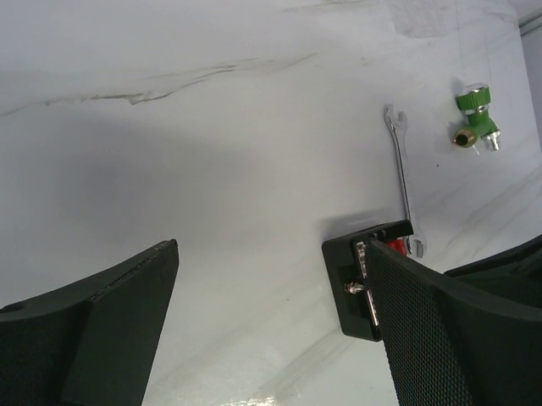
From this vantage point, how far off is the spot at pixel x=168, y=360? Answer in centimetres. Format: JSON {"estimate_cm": 20.5}
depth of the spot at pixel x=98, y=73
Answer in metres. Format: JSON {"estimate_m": 0.215}
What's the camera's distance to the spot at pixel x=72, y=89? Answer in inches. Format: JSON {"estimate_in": 8.1}
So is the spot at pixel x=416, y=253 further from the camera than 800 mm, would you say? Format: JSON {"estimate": false}
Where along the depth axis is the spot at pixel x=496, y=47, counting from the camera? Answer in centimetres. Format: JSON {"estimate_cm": 59.0}
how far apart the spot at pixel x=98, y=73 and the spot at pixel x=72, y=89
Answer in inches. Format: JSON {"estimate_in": 0.8}
